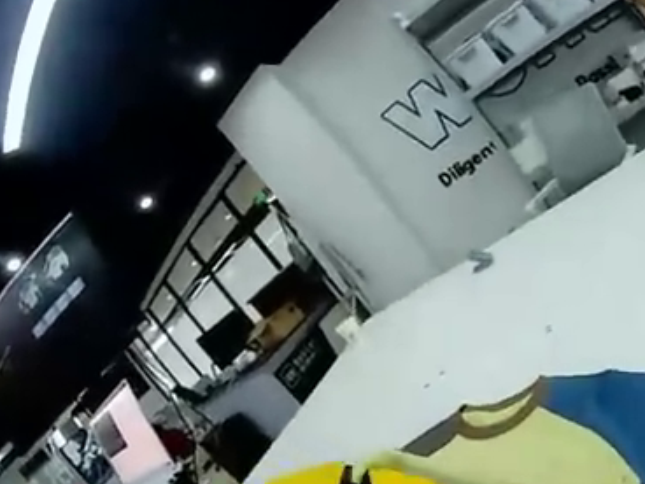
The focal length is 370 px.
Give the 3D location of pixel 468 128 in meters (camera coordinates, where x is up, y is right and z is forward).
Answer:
(0.849, 1.035, 2.456)

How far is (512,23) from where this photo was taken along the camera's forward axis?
1.605 metres

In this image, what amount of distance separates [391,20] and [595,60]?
4.906ft

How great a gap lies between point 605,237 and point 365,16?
2628mm

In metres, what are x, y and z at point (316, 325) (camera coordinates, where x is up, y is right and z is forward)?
(-0.619, -0.047, 2.711)

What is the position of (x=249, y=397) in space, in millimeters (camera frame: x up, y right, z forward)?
(-1110, -541, 2483)

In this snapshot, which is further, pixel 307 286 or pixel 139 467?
pixel 307 286

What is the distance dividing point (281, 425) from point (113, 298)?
6.732ft

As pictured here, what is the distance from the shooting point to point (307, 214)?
2982 millimetres

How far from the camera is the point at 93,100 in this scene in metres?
2.324

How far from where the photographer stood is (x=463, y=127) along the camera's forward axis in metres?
2.470

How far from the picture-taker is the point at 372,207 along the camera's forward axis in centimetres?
273.1

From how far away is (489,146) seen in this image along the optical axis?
2420mm

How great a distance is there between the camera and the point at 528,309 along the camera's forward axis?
1.829 feet

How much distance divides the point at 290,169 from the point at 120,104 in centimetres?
155.1

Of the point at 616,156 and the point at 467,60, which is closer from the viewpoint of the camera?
the point at 616,156

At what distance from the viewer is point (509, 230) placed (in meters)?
2.530

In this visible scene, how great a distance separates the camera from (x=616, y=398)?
0.824ft

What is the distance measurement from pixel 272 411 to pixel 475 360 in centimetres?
220.7

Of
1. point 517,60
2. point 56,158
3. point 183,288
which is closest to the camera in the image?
point 517,60

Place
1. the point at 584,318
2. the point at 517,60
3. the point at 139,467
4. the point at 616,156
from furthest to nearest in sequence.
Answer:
the point at 517,60 > the point at 616,156 > the point at 139,467 > the point at 584,318

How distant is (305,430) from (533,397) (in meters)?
0.580

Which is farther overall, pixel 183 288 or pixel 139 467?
pixel 183 288
